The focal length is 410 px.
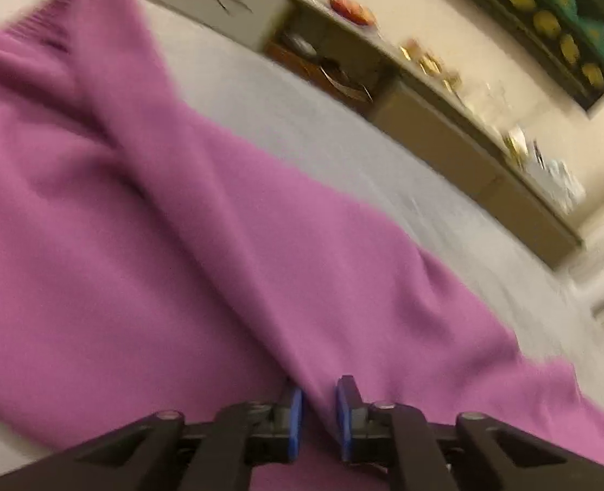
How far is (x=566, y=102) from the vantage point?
1579 mm

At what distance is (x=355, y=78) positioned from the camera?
65.08 inches

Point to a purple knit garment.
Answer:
(99,230)

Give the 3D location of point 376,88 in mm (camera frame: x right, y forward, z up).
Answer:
(302, 1600, 667)

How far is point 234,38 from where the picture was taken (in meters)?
1.404

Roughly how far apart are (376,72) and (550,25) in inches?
32.41

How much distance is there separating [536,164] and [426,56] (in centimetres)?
72.5

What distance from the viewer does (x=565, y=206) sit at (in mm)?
1782

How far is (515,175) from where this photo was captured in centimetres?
154.5

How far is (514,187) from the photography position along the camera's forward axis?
1564 mm

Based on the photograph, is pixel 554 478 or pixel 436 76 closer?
pixel 554 478

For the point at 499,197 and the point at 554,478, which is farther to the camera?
the point at 499,197

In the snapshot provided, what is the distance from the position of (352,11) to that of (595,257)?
1.589 m

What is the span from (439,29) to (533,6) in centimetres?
44.6

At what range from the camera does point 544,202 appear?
158.4 cm

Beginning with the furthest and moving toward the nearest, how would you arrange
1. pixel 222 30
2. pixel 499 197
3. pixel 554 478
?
pixel 499 197, pixel 222 30, pixel 554 478

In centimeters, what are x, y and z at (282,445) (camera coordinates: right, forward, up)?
(-0.5, 8.8, -4.7)

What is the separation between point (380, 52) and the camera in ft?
4.638
